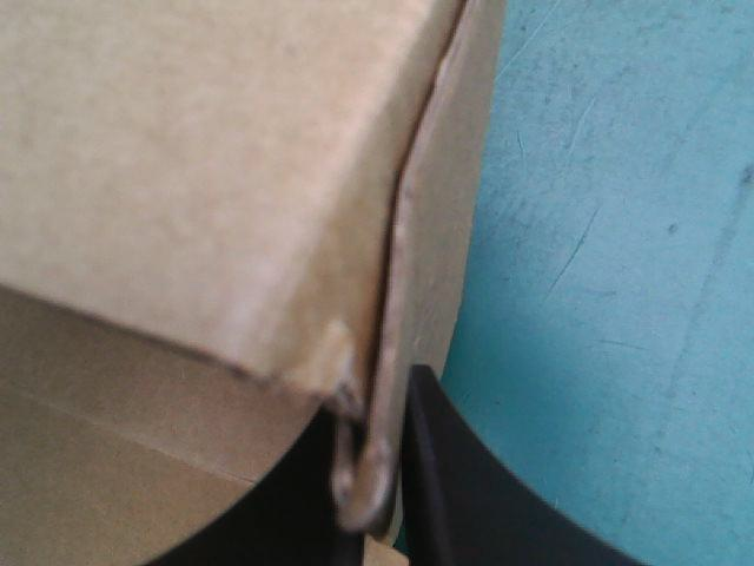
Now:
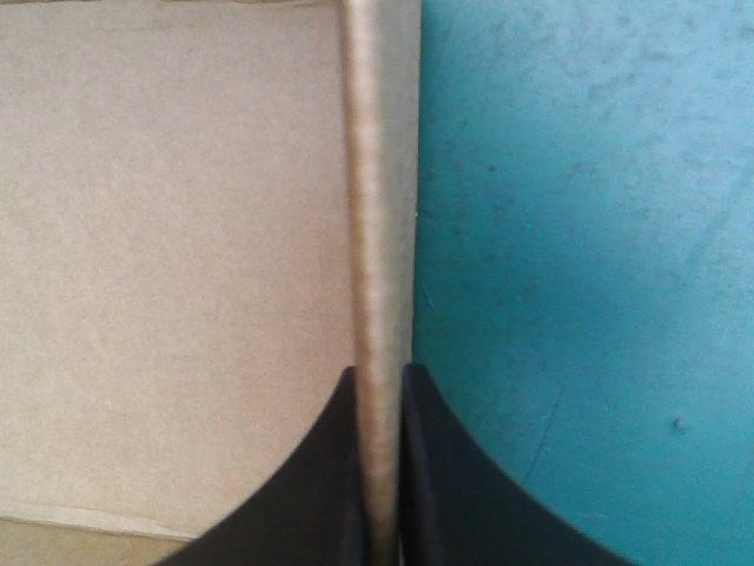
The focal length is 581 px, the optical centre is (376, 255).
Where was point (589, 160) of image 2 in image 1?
[632, 65]
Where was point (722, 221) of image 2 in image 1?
[705, 105]
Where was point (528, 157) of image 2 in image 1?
[596, 59]
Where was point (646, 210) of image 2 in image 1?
[662, 96]
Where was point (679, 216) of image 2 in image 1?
[681, 101]
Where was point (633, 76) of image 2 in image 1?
[662, 22]
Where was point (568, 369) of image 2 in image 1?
[603, 190]
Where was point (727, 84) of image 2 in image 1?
[712, 32]
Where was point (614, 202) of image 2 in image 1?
[644, 89]
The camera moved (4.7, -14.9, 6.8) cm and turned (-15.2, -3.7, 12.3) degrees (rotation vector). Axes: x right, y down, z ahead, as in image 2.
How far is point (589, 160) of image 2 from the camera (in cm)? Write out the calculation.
Match in image 1: (632, 65)
Lens distortion: small
With the camera's turn undone = (632, 65) rotated by (15.2, 3.7, -12.3) degrees = (648, -204)
Shift in y = -204 - 160 = -364 px
Pixels from centre = -204 - 255 = -459 px
Depth = (focal length × move down - pixels from centre × move ahead) / shift = (581 × (-14.9) - (-459) × 6.8) / (-364) = (-8656.9 - (-3121.2)) / (-364) = -5535.7 / (-364) = 15.2 cm
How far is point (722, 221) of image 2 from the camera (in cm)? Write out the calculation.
Match in image 1: (705, 105)
Lens distortion: small
With the camera's turn undone = (705, 105) rotated by (15.2, 3.7, -12.3) degrees = (741, -174)
Shift in y = -174 - 221 = -395 px
Pixels from centre = -174 - 255 = -429 px
Depth = (focal length × move down - pixels from centre × move ahead) / shift = (581 × (-14.9) - (-429) × 6.8) / (-395) = (-8656.9 - (-2917.2)) / (-395) = -5739.7 / (-395) = 14.5 cm
